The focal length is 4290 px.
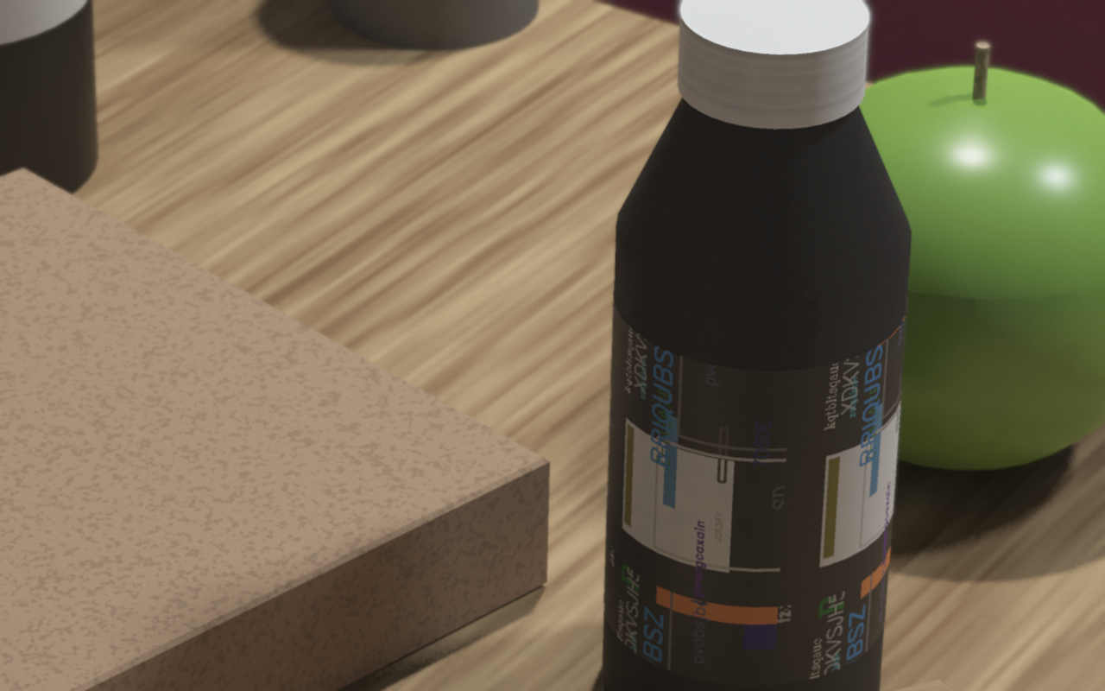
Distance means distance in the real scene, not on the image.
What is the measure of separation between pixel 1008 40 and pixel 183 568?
66.8 centimetres

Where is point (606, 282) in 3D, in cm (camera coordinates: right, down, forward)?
(1.1, -1.3, 86.3)

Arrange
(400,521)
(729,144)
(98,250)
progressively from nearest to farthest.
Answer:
1. (729,144)
2. (400,521)
3. (98,250)

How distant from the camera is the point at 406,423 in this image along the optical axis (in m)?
0.762

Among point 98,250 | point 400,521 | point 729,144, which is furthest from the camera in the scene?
point 98,250

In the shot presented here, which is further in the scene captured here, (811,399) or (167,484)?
(167,484)

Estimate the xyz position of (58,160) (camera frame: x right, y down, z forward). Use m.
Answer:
(-0.102, -0.038, 0.883)

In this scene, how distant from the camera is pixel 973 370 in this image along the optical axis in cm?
76.4

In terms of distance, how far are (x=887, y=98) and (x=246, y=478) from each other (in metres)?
0.138

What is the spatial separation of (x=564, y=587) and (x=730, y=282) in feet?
0.348

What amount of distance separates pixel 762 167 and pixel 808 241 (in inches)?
0.54

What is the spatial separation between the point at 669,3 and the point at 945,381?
2.152 feet

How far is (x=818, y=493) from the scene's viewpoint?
2.288 feet

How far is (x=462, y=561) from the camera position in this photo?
0.746 metres

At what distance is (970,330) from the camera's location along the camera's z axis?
76.1cm

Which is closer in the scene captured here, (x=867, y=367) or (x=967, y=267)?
(x=867, y=367)

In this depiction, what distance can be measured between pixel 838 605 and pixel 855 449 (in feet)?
0.098

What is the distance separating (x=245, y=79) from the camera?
36.96 inches

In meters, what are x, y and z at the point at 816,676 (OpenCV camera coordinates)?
(0.044, 0.055, 0.716)

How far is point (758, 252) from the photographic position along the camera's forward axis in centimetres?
67.6

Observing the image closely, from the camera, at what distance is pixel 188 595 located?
71.3 cm

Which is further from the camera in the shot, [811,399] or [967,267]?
[967,267]

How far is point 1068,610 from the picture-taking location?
2.502ft
